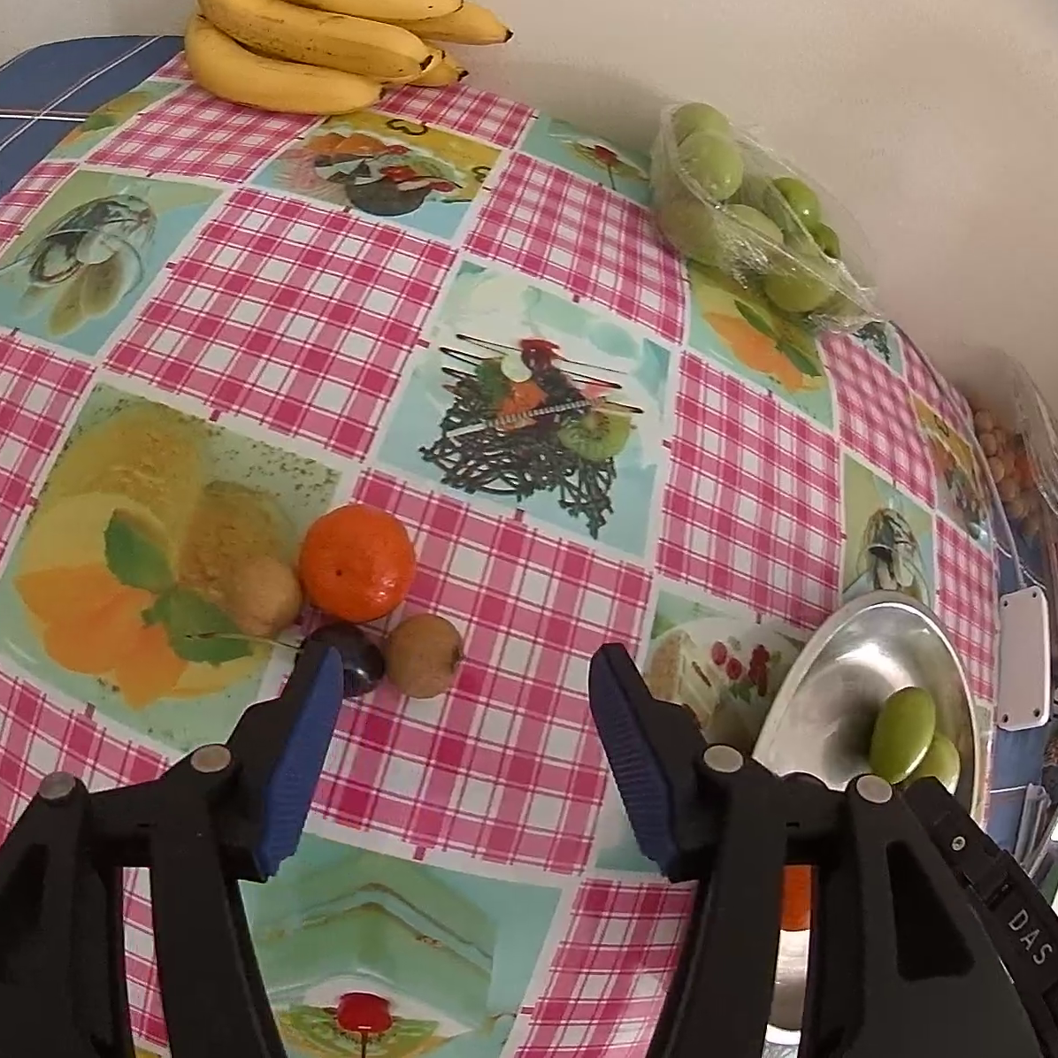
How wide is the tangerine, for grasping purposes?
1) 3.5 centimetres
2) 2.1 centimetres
1)
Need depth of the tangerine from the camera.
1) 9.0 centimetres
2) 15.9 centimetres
2)
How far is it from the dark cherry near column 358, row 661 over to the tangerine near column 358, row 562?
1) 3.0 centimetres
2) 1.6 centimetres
1)
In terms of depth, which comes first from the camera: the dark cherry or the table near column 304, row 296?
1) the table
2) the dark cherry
2)
